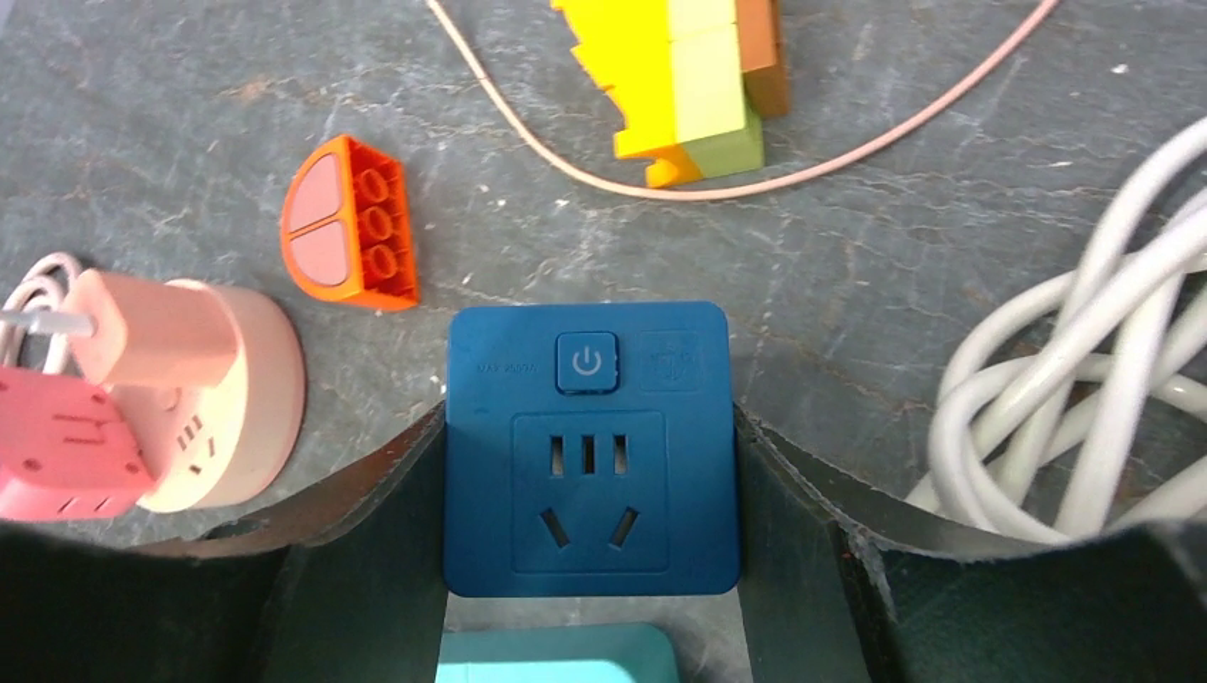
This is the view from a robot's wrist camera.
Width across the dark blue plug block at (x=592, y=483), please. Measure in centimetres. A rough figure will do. 6
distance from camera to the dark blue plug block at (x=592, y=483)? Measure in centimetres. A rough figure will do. 12
